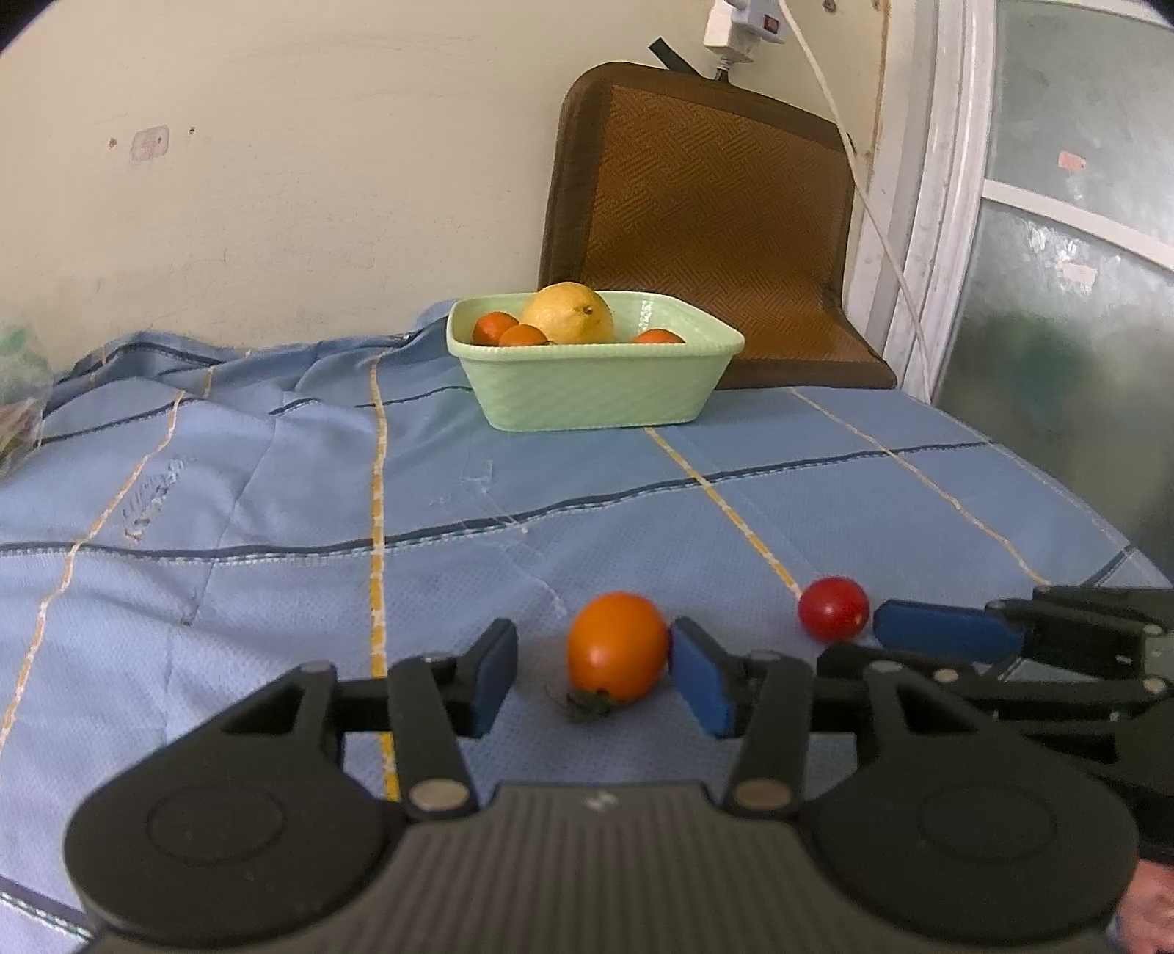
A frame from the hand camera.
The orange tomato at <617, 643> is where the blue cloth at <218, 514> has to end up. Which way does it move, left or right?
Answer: Right
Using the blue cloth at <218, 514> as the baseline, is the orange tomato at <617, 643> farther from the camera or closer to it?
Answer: Closer
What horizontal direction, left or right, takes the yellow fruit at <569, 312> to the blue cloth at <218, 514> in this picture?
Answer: Left
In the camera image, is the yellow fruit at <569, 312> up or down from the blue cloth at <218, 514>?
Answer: Up
